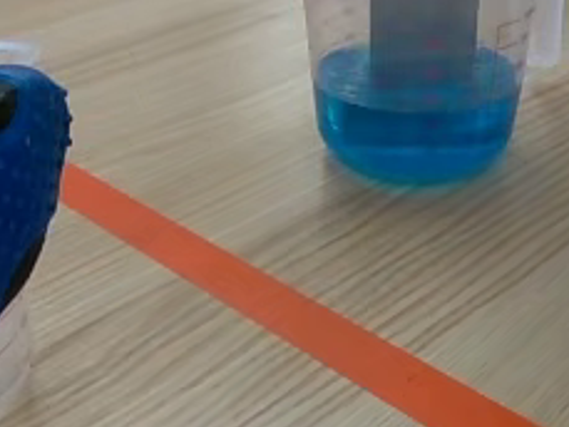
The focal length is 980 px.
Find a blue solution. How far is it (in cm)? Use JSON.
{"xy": [406, 122], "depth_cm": 34.9}
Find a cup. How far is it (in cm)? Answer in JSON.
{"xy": [423, 53], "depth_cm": 33.3}
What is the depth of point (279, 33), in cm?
52.3
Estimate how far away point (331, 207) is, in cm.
35.3
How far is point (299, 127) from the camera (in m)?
0.414
